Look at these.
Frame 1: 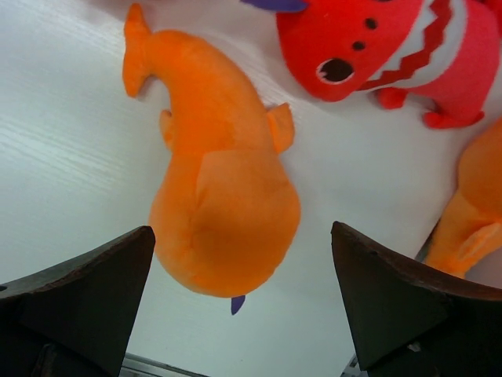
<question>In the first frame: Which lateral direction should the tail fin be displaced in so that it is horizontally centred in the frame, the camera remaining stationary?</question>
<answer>Right</answer>
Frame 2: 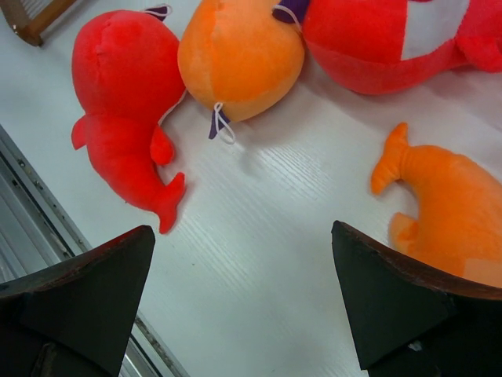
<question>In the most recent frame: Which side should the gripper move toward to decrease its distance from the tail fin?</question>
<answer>Right</answer>
